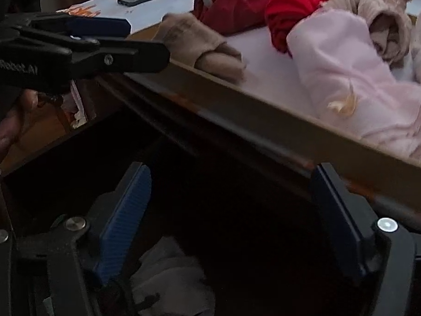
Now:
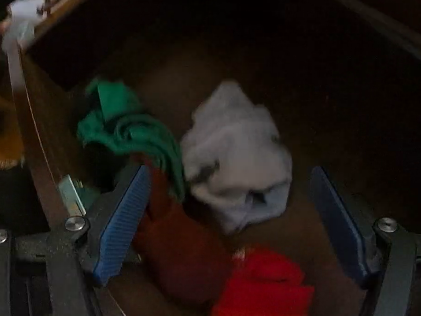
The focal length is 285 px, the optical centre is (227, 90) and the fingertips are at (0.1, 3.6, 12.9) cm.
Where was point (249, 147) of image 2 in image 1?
[181, 286]
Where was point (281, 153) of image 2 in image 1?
[206, 292]
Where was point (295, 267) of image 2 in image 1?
out of view
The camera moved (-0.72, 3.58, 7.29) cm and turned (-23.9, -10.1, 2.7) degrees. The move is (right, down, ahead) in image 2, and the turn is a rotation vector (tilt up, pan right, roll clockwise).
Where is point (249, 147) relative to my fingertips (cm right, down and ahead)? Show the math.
Match in image 1: (181, 286)
Lens distortion: too large to triangulate
Depth ≈ 18.4 cm
Right of the camera = (x − centre x) × depth / focal length = (249 − 227) × 18.4 / 285 = 1.4 cm
Down from the camera = (y − centre y) × depth / focal length = (147 − 90) × 18.4 / 285 = 3.7 cm
Offset = (right, down, depth) − fingertips = (1.4, 3.7, 18.4) − (0.1, 3.6, 12.9) = (1.3, 0.1, 5.5) cm
Would the fingertips close on that exact spot? no
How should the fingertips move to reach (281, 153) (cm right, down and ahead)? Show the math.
Match in image 1: (206, 292)
Lens distortion: too large to triangulate
Depth ≈ 18.5 cm
Right of the camera = (x − centre x) × depth / focal length = (281 − 227) × 18.5 / 285 = 3.5 cm
Down from the camera = (y − centre y) × depth / focal length = (153 − 90) × 18.5 / 285 = 4.1 cm
Offset = (right, down, depth) − fingertips = (3.5, 4.1, 18.5) − (0.1, 3.6, 12.9) = (3.4, 0.5, 5.6) cm
Would the fingertips close on that exact spot? no
